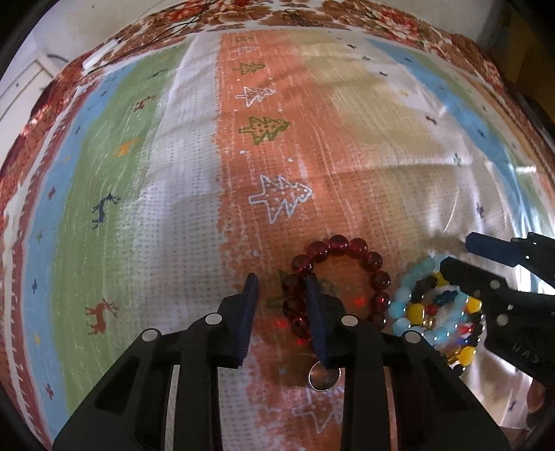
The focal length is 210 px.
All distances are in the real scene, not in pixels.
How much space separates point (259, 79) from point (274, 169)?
139 mm

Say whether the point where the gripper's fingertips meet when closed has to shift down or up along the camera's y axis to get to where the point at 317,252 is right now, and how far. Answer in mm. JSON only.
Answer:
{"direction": "up", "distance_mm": 21}

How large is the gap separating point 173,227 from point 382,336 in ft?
0.43

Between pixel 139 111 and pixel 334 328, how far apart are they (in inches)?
11.07

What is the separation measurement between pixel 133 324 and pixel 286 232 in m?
0.12

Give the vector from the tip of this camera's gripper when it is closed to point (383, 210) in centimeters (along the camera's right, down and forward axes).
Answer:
(7.3, -4.8, 0.7)

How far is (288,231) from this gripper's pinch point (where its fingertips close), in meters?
0.03

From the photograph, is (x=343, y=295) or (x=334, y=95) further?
(x=334, y=95)

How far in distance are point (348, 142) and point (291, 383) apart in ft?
0.58

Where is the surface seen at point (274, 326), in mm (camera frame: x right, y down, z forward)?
(-4, 53, 108)

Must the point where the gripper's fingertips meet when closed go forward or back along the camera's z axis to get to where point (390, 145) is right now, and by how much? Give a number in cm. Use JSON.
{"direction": "forward", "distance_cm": 3.0}

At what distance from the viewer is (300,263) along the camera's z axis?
0.12 m

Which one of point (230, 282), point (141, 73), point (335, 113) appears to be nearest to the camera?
point (230, 282)

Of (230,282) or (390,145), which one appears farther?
(390,145)

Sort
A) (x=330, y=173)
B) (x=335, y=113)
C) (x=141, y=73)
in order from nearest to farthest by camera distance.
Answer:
(x=330, y=173) → (x=335, y=113) → (x=141, y=73)

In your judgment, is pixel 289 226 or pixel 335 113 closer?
pixel 289 226

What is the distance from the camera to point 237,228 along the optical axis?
13.0 cm

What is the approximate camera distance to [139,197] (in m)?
0.14

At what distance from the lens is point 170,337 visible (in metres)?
0.07

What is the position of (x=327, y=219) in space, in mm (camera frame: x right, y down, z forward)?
(30, -6, 135)

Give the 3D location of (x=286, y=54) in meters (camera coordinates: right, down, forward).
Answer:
(0.007, -0.253, 0.231)

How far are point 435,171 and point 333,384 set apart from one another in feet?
0.61

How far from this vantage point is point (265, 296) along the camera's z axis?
11.5 cm

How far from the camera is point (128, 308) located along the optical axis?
0.10m

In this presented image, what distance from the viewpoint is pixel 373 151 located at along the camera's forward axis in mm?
157

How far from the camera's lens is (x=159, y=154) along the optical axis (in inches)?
6.08

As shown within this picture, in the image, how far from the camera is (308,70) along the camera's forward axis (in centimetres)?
21.1
